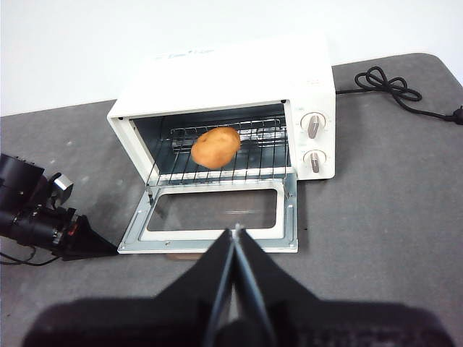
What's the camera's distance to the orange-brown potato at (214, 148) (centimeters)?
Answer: 53.4 centimeters
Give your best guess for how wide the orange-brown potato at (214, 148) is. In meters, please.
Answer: 0.061 meters
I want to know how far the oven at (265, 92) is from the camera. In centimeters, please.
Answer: 48.2 centimeters
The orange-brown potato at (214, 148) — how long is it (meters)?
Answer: 0.086 meters
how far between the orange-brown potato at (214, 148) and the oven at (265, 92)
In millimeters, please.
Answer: 124 millimeters
